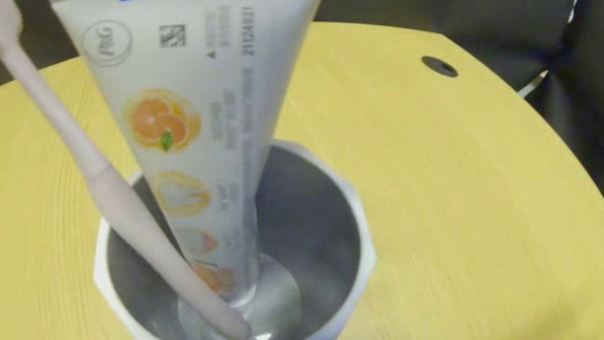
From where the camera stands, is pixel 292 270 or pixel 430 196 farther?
pixel 430 196

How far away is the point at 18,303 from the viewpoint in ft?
0.443

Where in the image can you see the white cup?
(335, 276)

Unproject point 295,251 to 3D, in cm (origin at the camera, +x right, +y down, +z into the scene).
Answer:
(-0.2, 4.0, 13.8)

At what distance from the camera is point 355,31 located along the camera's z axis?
0.444 m

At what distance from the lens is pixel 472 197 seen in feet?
0.855

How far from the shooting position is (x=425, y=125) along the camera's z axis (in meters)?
0.313

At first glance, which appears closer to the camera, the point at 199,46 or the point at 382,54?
the point at 199,46

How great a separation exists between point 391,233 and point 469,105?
0.259 metres

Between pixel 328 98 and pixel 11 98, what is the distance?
38.0 cm

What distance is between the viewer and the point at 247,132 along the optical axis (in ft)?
0.225

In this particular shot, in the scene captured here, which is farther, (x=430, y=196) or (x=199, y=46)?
(x=430, y=196)

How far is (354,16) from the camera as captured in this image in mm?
452

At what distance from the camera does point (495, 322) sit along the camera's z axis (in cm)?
18.5

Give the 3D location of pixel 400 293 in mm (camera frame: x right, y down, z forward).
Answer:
(66, 86, 189)

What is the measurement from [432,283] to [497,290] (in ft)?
0.213

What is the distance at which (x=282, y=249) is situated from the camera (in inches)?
5.62

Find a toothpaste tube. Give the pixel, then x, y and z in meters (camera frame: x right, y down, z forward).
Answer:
(198, 103), at (-0.019, -0.015, 0.058)

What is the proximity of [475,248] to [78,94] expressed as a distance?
41.2 cm

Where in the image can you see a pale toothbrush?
(82, 164)
